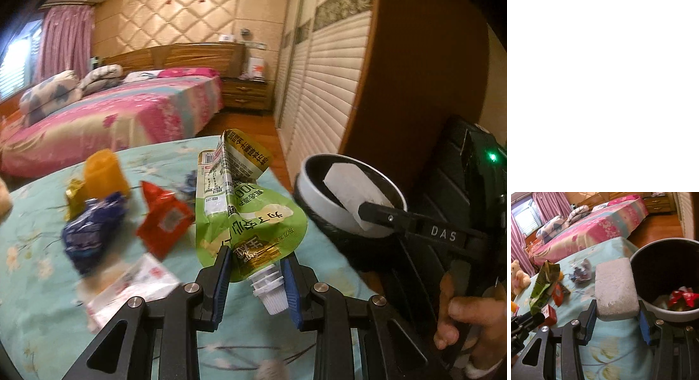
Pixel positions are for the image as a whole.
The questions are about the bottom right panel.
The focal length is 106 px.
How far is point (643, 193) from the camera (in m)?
1.60
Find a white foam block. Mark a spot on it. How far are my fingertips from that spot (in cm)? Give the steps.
Where the fingertips would meet: pixel (617, 305), depth: about 12.9 cm
White foam block: pixel (616, 289), depth: about 11.1 cm
Forward = object depth - fingertip depth = 11.1 - 12.9 = -1.8 cm
Right of the fingertips: about -0.1 cm
Down from the fingertips: about -2.3 cm
Distance = sqrt(forward^2 + right^2 + down^2) = sqrt((-1.8)^2 + (-0.1)^2 + (-2.3)^2) = 2.9 cm
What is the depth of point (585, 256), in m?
0.37
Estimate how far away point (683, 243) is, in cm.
19.5
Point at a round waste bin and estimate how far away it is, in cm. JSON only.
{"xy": [676, 271], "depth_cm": 23.9}
